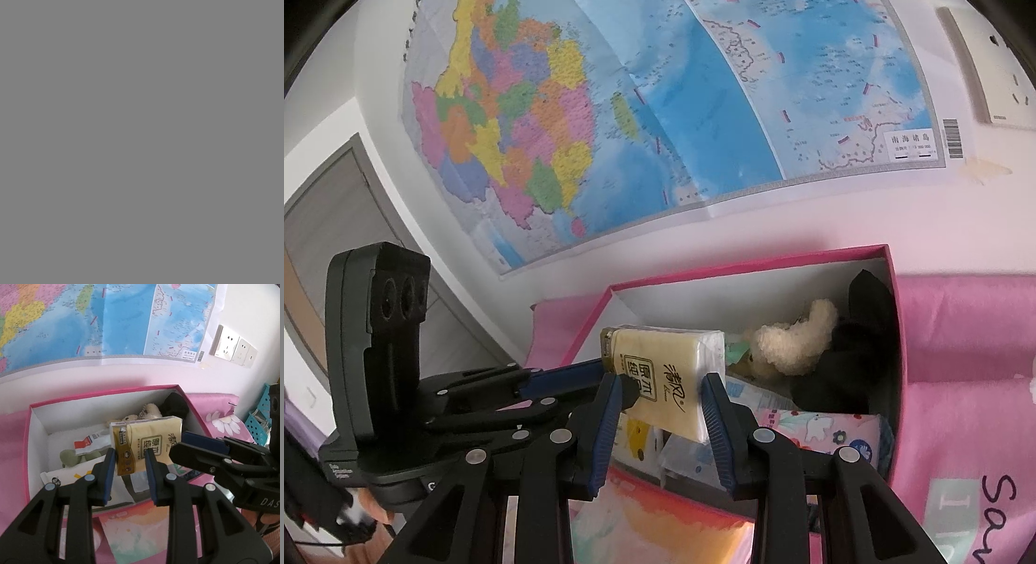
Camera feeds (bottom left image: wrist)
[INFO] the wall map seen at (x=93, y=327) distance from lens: 15.1 centimetres.
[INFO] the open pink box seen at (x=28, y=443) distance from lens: 13.4 centimetres.
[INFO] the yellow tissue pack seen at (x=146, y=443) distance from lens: 12.2 centimetres.
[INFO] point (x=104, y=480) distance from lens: 7.7 centimetres.
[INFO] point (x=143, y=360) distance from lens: 22.9 centimetres.
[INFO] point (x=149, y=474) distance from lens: 9.4 centimetres.
